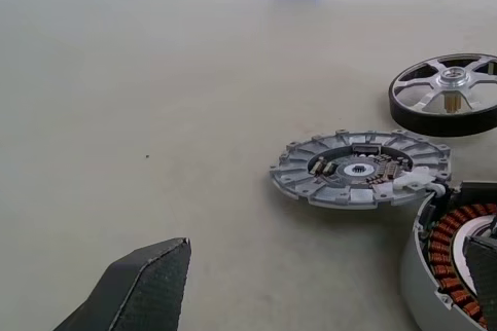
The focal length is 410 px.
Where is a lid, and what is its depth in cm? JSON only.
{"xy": [349, 171], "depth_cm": 20.1}
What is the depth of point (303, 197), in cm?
18.9
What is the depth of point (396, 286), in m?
0.168
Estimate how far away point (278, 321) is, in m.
0.154
